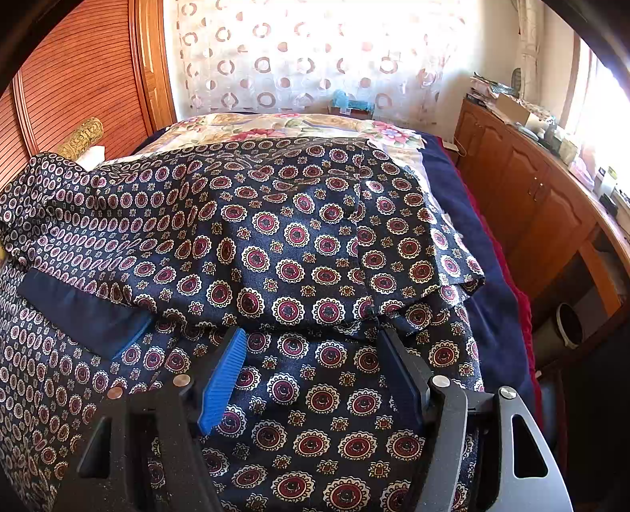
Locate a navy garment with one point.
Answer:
(298, 245)

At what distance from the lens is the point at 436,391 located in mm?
65

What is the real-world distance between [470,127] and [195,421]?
1.955 meters

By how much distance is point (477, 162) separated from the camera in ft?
4.240

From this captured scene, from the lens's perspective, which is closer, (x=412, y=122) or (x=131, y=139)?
(x=131, y=139)

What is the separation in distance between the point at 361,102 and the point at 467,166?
0.871 metres

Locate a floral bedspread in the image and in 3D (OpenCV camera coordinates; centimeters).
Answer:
[298,125], at (-8.0, -64.1, 110.2)

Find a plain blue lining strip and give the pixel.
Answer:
(86, 313)

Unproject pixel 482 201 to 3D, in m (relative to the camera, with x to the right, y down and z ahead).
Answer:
(1.034, -0.351, 1.261)

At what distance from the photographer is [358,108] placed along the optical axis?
58.56 inches

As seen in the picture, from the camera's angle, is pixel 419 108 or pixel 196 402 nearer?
pixel 196 402

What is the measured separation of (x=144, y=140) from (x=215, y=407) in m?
1.431

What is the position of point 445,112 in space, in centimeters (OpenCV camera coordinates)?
(96.5, -108.2, 144.3)

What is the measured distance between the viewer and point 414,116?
1523 mm

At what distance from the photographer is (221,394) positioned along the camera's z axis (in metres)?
0.076

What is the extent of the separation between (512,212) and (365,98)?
4.050 ft

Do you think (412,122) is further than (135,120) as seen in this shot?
Yes

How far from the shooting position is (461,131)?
145.6 cm

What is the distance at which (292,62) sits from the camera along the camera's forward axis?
1.370 meters

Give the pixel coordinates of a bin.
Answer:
[569, 325]

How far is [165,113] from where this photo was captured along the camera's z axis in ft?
5.197
